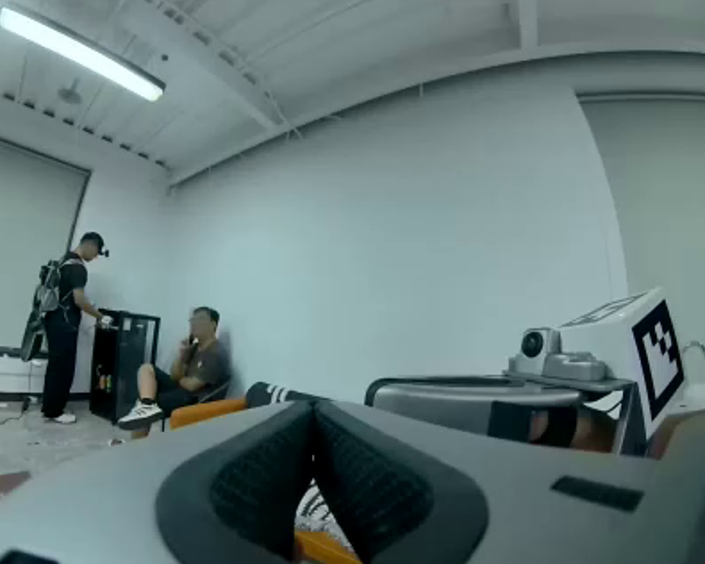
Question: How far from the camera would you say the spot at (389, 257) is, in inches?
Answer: 67 in

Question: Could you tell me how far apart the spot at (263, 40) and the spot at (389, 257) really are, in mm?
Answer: 1765 mm

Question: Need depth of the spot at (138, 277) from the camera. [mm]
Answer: 2710 mm

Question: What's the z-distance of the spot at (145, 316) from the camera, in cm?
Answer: 218 cm

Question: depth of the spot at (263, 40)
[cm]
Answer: 140 cm

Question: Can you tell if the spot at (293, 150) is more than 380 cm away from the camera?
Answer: No

